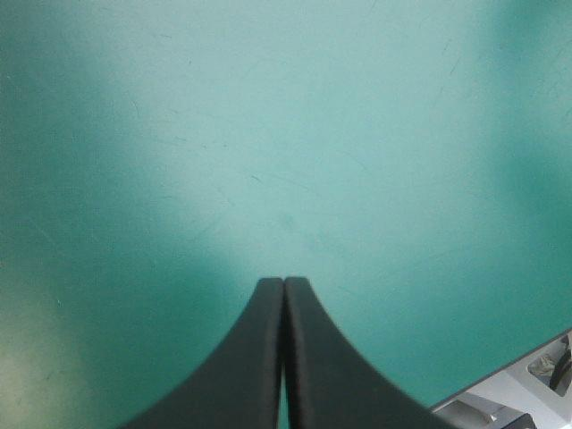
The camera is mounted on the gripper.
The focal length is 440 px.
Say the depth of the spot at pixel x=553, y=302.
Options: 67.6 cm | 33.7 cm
33.7 cm
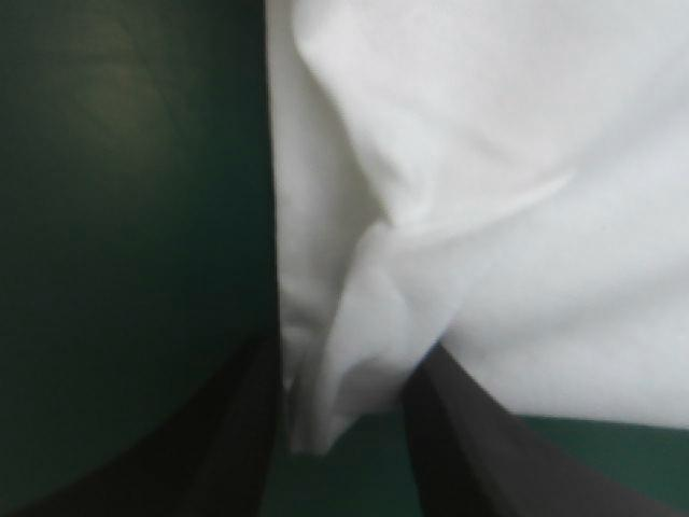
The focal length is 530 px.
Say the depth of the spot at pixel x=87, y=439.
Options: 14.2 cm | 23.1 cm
14.2 cm
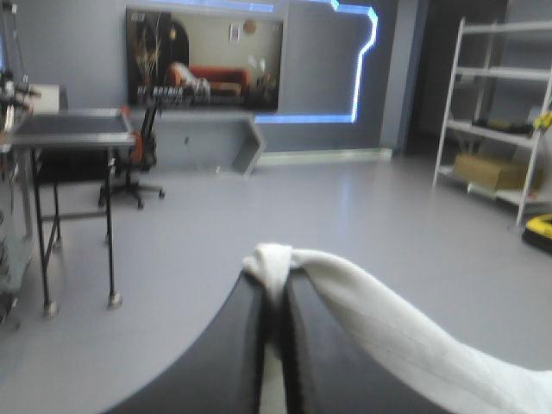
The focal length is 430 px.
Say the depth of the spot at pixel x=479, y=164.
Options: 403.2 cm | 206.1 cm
403.2 cm
